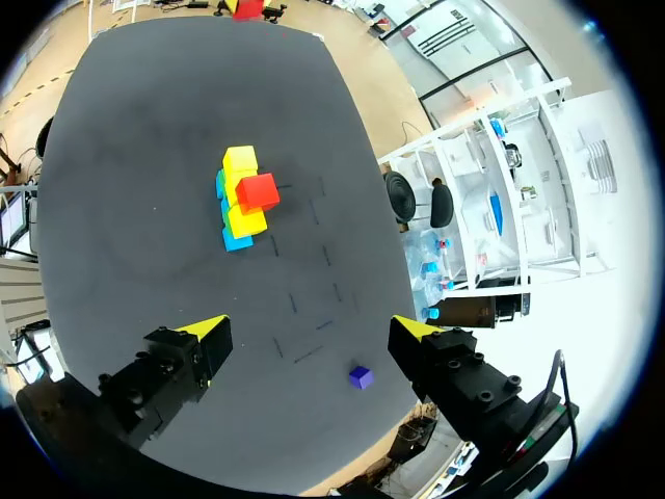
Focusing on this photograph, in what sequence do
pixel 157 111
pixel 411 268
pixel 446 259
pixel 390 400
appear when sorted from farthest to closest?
pixel 446 259
pixel 411 268
pixel 390 400
pixel 157 111

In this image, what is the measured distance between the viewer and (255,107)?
12.75 inches

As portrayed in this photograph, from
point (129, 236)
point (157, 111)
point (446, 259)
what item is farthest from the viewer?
point (446, 259)

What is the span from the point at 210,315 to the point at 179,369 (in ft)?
0.737

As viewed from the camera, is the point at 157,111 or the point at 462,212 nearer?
the point at 157,111

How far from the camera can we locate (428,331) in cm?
8.4

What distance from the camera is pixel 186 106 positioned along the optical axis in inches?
10.08

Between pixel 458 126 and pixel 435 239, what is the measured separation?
0.765 m

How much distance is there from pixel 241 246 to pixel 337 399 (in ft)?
1.059

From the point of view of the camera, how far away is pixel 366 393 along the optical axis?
0.370 meters

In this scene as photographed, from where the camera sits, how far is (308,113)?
15.16 inches

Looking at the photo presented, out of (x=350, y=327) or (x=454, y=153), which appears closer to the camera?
(x=350, y=327)

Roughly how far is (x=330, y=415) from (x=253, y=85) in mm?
640

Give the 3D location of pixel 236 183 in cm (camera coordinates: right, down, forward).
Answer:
(-8.4, -6.0, 20.8)

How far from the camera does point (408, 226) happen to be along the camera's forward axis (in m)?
1.408

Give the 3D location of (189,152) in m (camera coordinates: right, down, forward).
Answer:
(-0.186, -0.130, 0.258)

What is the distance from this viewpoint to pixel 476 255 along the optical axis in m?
1.246

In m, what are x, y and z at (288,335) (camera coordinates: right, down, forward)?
(-0.045, 0.139, 0.305)

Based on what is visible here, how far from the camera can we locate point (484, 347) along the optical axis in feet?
4.899

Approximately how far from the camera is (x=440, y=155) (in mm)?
1193

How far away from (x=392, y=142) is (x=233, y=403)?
214.7cm

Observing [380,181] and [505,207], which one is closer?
[380,181]

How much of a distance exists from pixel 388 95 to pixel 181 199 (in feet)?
8.497
